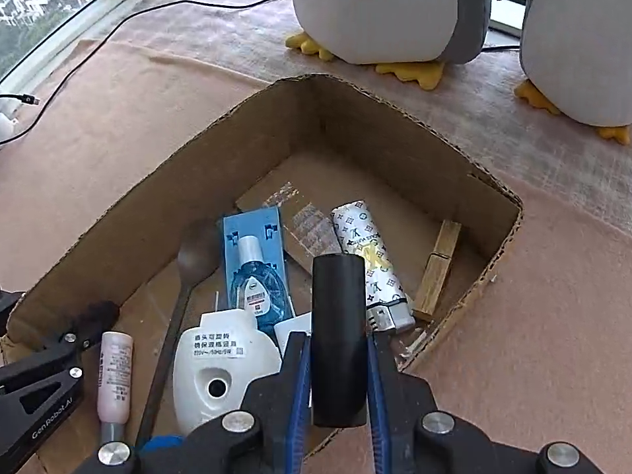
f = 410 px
**Question:** How long is the black tube seen at [341, 342] please? Round it.
**Answer:** 0.05 m

**Question:** How far does the black tube seen at [341, 342] lie from the point of view of this shot? Round it.
**Answer:** 0.12 m

**Question:** Does the black tube seen at [341, 342] fit in 0.03 m of space side to side? Return a boolean.
**Answer:** True

**Question:** Please report the distance between the lens and the cardboard box seen at [319, 133]. Round it.
**Answer:** 0.29 m

